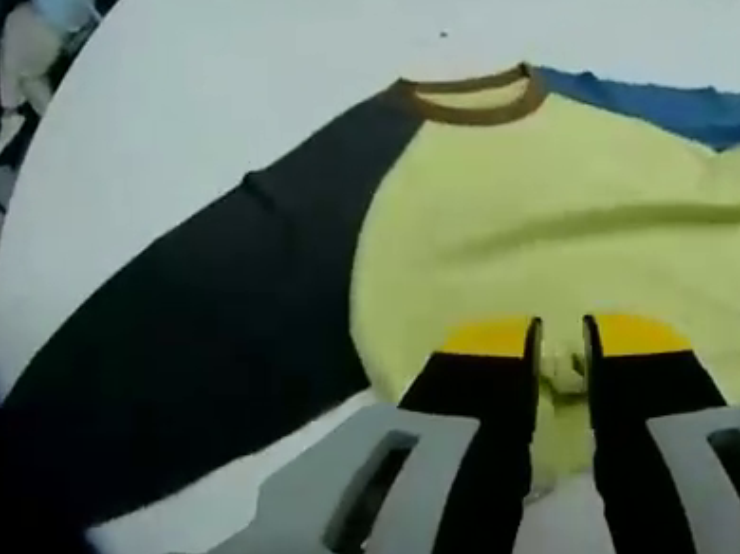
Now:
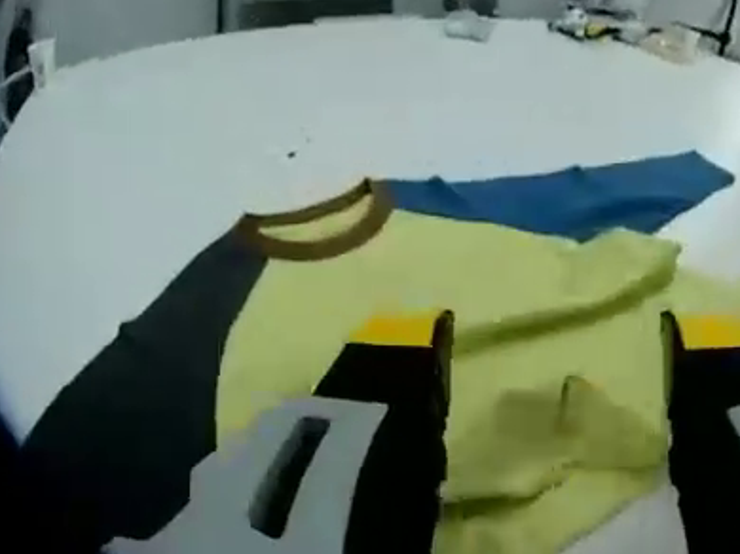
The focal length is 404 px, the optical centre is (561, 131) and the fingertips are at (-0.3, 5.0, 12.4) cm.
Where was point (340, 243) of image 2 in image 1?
[497, 115]
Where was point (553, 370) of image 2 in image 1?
[686, 261]
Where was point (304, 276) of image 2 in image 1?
[460, 139]
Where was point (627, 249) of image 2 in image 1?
out of view
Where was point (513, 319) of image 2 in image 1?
[655, 206]
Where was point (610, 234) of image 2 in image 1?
out of view
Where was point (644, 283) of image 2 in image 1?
out of view
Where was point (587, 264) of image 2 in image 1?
[723, 172]
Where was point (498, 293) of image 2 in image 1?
[643, 180]
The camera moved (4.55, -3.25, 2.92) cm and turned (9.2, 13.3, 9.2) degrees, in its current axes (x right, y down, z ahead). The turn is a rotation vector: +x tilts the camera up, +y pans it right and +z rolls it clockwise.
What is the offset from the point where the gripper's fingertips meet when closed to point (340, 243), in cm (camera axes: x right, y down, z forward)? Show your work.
Same point in image 1: (497, 115)
Lens distortion: too large to triangulate
Depth by eye ≈ 25.3 cm
Right of the camera ≈ -16.0 cm
Down from the camera ≈ 8.2 cm
From the fingertips = (right, down, depth) - fingertips = (-16.0, 8.2, 25.3) - (-0.3, 5.0, 12.4) = (-15.7, 3.2, 12.9) cm
Between the fingers? no
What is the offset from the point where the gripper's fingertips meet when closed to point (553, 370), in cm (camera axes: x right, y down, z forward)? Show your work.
Same point in image 1: (686, 261)
Lens distortion: too large to triangulate
Depth by eye ≈ 20.8 cm
Right of the camera ≈ -0.5 cm
Down from the camera ≈ 14.1 cm
From the fingertips = (right, down, depth) - fingertips = (-0.5, 14.1, 20.8) - (-0.3, 5.0, 12.4) = (-0.2, 9.1, 8.4) cm
Between the fingers? no
